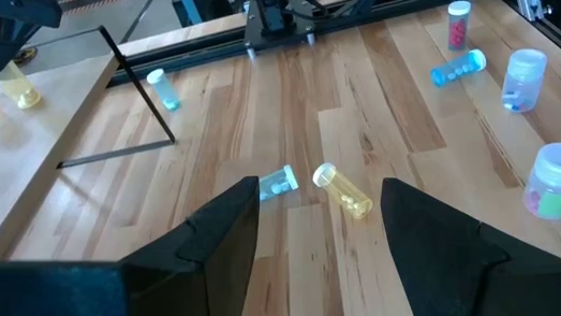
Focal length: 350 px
How far is it from the fingertips to the blue bottle at x=278, y=184?
Answer:
26.6cm
How distant is the yellow bottle at x=341, y=190 from the gripper fingertips?
Answer:
24.1cm
